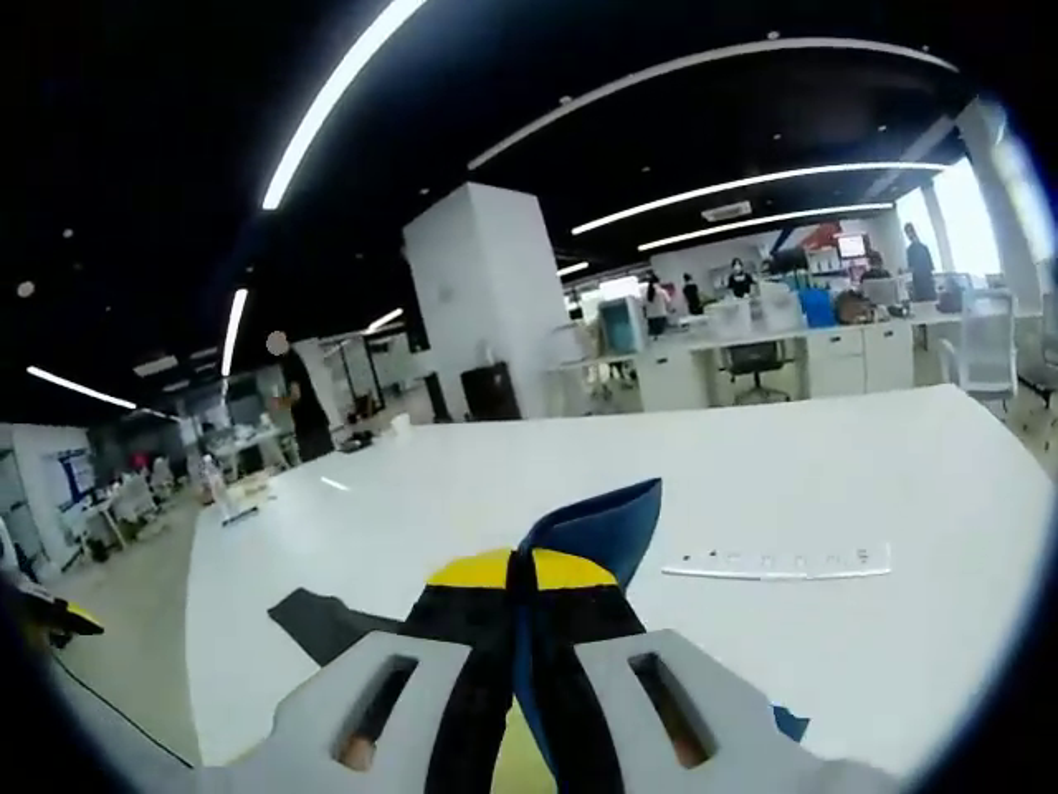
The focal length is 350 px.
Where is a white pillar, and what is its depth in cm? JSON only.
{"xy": [488, 298], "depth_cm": 288.7}
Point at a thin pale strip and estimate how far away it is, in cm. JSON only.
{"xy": [777, 564], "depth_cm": 27.9}
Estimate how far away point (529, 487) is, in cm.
69.7
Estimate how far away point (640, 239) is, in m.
5.58
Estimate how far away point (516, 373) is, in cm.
293.4
